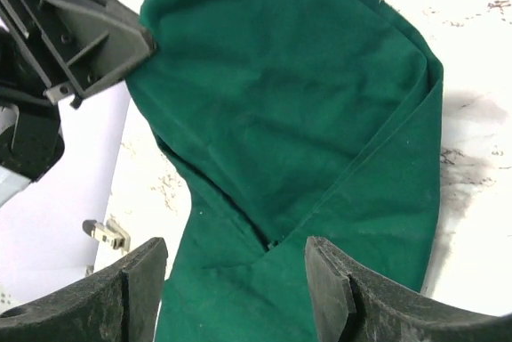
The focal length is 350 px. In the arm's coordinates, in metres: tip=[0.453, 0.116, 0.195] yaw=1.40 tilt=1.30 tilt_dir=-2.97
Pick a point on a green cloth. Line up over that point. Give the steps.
Green cloth: at (290, 98)
Where the gripper would land: (413, 260)
Error right in the picture: about -0.030 m
Error up in the picture: about 0.109 m
Picture right, in the arm's axes = (cos(yaw), sin(yaw)) = (cos(1.40), sin(1.40)) = (0.170, 0.985)
Picture up, in the arm's axes = (-sin(yaw), cos(yaw)) = (-0.985, 0.170)
Move = error right * picture right + error up * picture up = -0.030 * (0.170, 0.985) + 0.109 * (-0.985, 0.170) = (-0.112, -0.011) m
New position = tip + move = (0.453, 0.116) + (-0.112, -0.011) = (0.341, 0.105) m
Length of the move = sqrt((-0.112)^2 + (-0.011)^2) = 0.113 m
Lined up already (within 0.02 m)? 0.113 >= 0.02, so no
